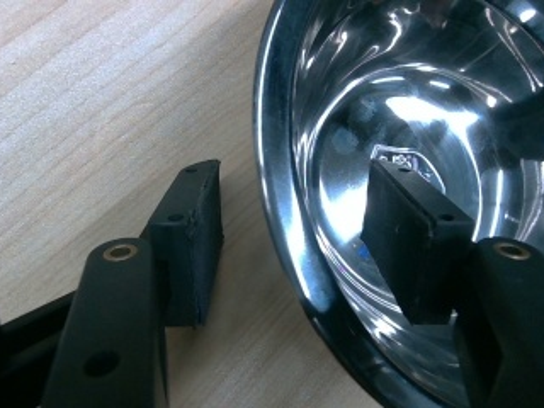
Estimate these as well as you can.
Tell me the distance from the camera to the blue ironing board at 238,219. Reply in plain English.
I can't answer that: there isn't a blue ironing board in the photo.
distance camera the steel bowl at 458,128
Reply in plain English.
The range from the camera to the steel bowl at 458,128 is 0.124m.
